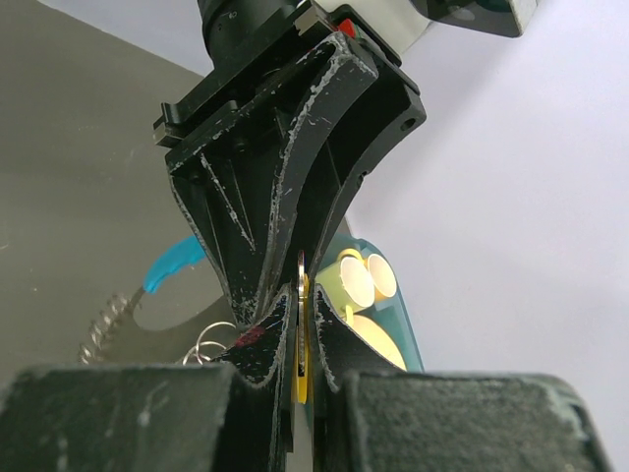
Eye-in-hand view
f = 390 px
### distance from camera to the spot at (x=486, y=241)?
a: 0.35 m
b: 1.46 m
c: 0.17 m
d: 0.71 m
d

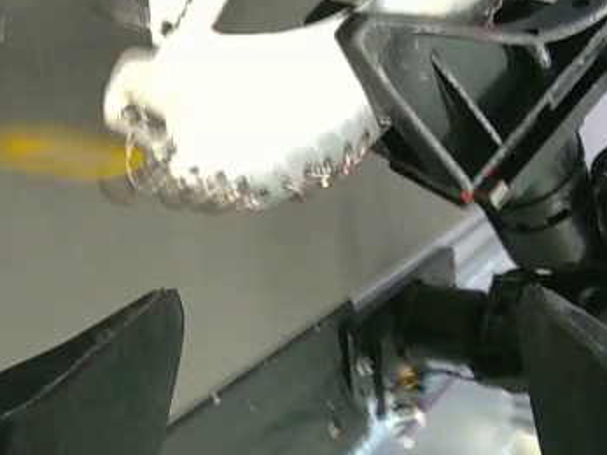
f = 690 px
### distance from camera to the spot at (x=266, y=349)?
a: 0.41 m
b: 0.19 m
a

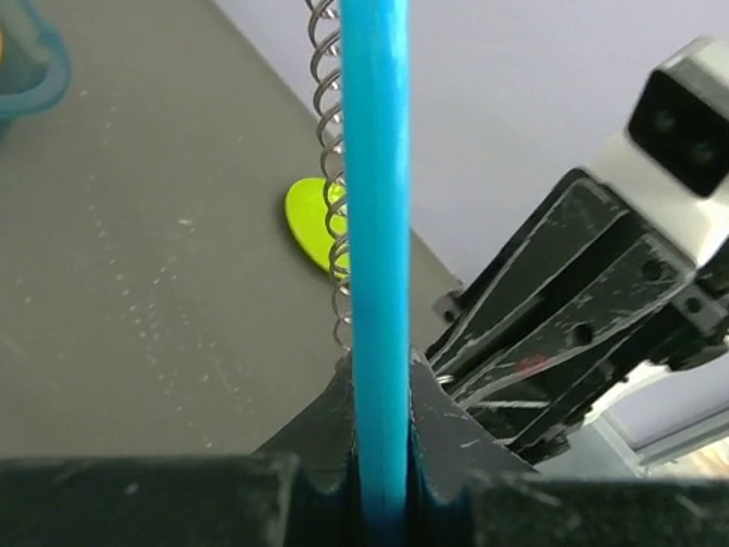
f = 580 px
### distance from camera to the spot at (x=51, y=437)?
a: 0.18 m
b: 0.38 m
b

